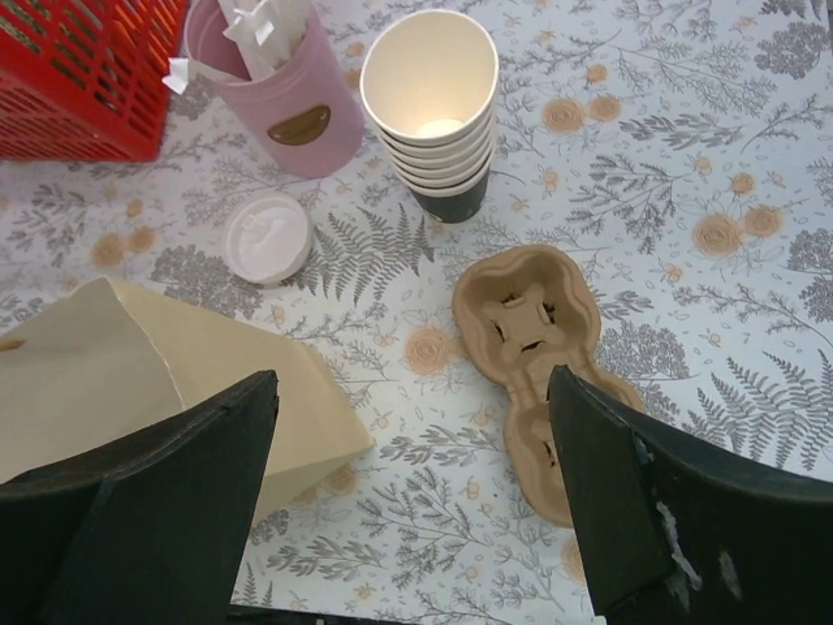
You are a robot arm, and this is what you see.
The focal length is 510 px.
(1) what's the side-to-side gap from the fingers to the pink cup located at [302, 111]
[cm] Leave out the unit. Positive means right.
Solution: -10
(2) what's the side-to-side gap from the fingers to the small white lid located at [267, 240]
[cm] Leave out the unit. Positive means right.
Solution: -15
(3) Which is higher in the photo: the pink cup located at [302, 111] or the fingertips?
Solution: the pink cup located at [302, 111]
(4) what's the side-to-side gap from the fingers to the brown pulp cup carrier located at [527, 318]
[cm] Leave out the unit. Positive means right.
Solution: 10
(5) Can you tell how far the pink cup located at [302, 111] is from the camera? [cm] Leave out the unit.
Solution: 42
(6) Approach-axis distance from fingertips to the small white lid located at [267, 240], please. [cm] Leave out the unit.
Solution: 30
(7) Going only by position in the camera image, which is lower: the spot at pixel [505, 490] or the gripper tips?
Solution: the spot at pixel [505, 490]
